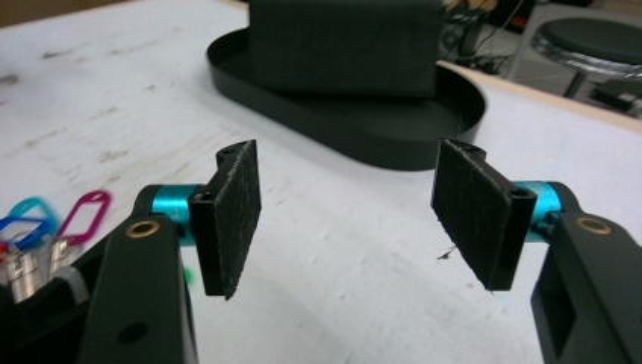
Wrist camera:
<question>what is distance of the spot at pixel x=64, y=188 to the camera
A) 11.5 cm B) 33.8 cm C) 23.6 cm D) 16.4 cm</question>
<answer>C</answer>
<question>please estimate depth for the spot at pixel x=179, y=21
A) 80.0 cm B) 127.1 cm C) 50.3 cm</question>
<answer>C</answer>
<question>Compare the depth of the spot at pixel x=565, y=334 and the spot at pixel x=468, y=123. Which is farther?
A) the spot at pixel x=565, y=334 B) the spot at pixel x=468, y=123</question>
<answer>B</answer>
